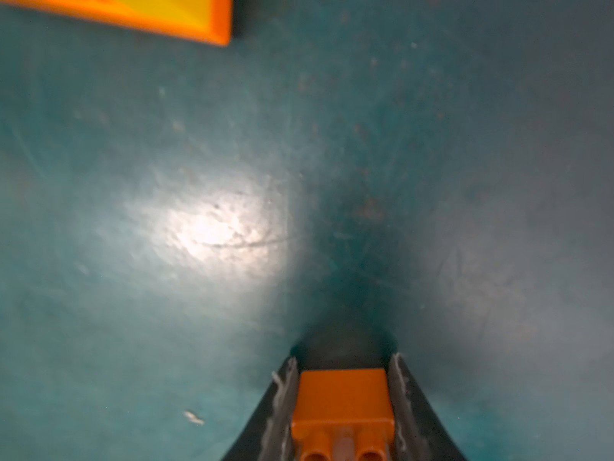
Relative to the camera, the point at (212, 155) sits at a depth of 8.2 cm.
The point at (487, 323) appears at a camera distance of 8.9 cm.
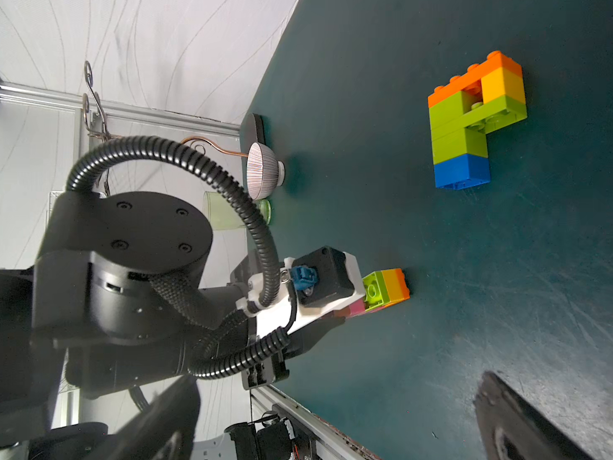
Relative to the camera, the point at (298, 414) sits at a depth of 52.9 cm.
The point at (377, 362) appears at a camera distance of 34.6 cm.
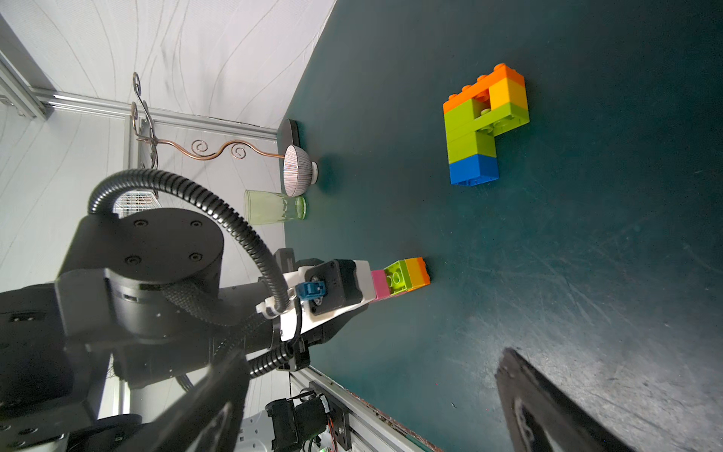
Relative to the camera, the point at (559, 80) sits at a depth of 20.1 cm.
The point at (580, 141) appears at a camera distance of 19.0 cm.
